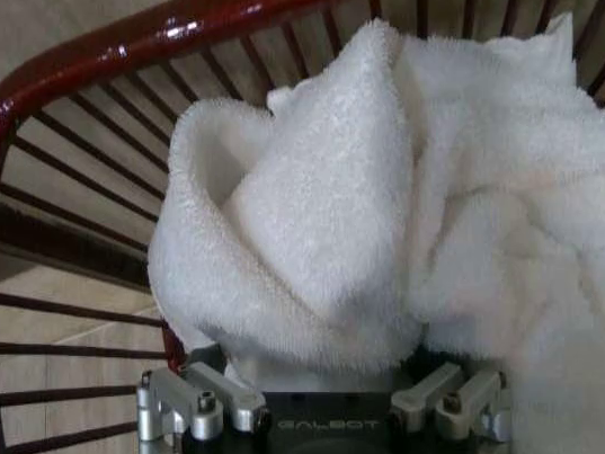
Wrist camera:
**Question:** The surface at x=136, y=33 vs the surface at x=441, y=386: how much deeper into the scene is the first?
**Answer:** 2.9 centimeters

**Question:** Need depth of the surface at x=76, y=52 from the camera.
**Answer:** 17.6 centimeters

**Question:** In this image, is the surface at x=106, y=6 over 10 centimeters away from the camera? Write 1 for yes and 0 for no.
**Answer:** 1

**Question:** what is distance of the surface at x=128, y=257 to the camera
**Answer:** 38.9 centimeters

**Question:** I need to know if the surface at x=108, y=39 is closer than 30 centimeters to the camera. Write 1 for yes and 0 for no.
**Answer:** 1

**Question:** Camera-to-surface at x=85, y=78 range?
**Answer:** 17.8 centimeters

